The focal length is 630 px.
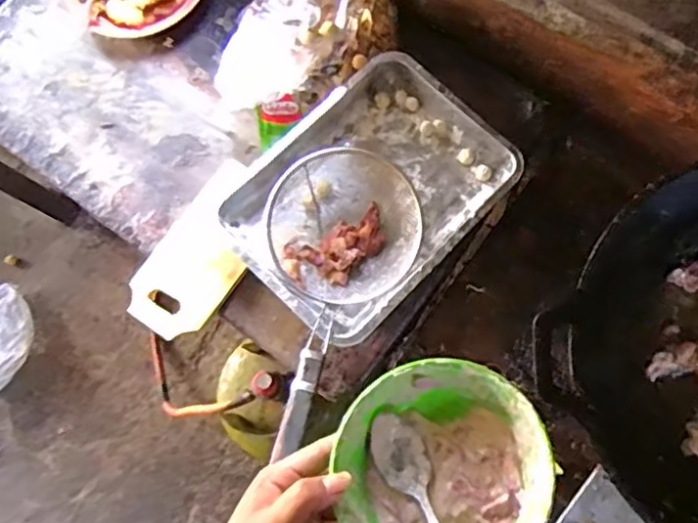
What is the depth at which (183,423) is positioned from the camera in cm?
138.2

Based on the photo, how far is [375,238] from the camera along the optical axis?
2.624 feet

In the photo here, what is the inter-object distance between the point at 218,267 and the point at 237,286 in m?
0.034

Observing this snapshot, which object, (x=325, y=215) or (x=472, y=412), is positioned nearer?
(x=472, y=412)

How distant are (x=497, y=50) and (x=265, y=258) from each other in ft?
1.521

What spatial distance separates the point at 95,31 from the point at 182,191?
0.275 m

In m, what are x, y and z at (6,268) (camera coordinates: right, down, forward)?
(-0.823, 0.014, 1.646)

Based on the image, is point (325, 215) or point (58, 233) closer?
point (325, 215)

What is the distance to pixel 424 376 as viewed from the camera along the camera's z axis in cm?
45.2

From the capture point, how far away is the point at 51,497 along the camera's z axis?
4.604 ft

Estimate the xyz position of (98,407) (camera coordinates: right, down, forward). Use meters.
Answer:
(-0.529, 0.312, 1.440)

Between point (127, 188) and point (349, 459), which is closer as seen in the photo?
point (349, 459)

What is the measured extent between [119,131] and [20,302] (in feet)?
2.478

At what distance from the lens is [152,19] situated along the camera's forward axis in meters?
0.942

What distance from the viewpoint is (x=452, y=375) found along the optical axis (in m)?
0.451

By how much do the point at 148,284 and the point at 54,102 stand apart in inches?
13.45

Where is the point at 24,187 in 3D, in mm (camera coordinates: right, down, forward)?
(-663, -157, 1392)

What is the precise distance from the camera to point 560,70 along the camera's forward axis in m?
0.862

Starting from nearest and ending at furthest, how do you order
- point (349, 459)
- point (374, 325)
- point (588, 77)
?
1. point (349, 459)
2. point (374, 325)
3. point (588, 77)

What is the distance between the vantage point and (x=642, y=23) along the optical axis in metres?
0.700

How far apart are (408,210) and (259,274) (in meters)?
0.199

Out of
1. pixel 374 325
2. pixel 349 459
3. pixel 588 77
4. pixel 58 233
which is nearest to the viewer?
pixel 349 459

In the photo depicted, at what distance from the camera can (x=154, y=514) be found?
54.84 inches
